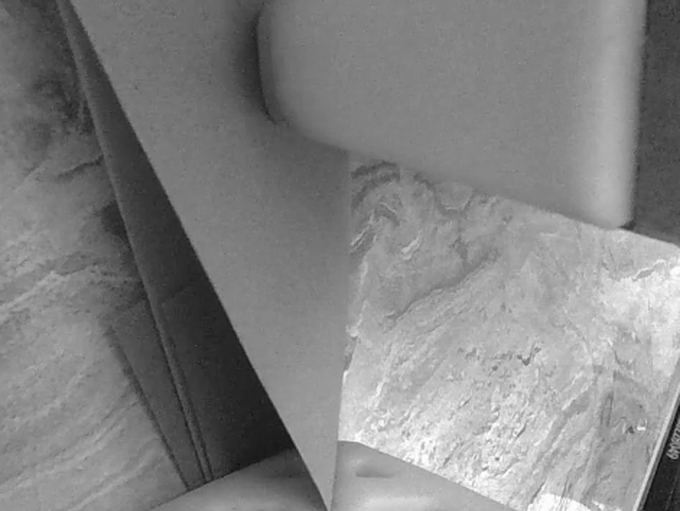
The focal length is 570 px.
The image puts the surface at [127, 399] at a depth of 7.1 centimetres.
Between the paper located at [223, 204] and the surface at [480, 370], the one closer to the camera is the paper located at [223, 204].
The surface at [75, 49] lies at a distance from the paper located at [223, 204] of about 2.3 centimetres.
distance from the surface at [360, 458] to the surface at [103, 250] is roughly 4.7 centimetres
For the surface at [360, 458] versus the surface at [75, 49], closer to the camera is the surface at [75, 49].
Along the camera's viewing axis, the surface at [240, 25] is 7.1 centimetres out.
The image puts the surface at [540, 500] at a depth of 18.2 centimetres.
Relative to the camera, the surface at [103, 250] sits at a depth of 6.7 centimetres.
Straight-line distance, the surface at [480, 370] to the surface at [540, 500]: 6.9 centimetres.
